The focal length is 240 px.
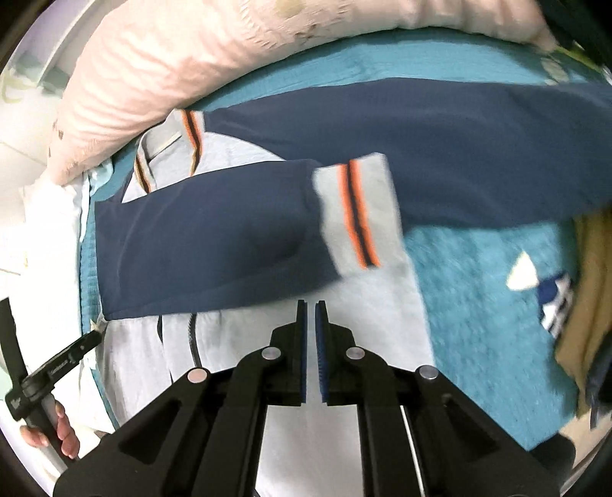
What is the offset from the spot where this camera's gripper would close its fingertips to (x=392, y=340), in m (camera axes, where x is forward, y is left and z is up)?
(0.048, -0.071, -0.040)

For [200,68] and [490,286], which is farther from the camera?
[200,68]

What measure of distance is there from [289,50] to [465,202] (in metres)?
0.287

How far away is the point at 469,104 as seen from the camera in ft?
0.576

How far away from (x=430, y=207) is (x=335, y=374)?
0.174 meters

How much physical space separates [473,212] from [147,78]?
442 millimetres

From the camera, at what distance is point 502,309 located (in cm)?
15.8

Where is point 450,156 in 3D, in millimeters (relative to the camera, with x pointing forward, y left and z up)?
(185, -140, 89)

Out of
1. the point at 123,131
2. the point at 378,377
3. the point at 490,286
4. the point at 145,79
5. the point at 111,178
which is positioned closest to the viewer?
the point at 378,377

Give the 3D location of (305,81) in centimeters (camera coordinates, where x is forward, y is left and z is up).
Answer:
(26.5, 0.1, 22.9)

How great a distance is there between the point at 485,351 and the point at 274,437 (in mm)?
222

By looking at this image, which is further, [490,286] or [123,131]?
[123,131]

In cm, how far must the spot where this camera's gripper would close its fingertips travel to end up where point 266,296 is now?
8.5

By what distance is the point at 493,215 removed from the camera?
0.170m

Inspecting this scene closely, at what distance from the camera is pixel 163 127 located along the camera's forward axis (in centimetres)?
29.5

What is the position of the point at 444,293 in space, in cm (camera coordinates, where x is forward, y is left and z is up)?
(18.0, -12.1, -3.9)

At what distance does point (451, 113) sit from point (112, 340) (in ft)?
1.858

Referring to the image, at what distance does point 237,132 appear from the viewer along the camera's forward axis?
0.884 ft

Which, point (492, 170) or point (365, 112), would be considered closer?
point (492, 170)

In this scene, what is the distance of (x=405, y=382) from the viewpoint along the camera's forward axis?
6.7 centimetres

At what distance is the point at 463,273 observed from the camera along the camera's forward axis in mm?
177

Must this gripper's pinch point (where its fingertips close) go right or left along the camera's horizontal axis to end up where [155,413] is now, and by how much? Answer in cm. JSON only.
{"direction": "left", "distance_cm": 4.5}

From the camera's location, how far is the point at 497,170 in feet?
0.545

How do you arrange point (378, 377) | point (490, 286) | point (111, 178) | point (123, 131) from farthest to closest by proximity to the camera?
point (111, 178) > point (123, 131) > point (490, 286) > point (378, 377)

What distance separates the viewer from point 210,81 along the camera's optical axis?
25.4 cm

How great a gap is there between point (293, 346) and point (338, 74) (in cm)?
32.2

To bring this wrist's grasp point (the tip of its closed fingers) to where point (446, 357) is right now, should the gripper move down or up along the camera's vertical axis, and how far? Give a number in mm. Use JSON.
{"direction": "down", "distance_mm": 61}
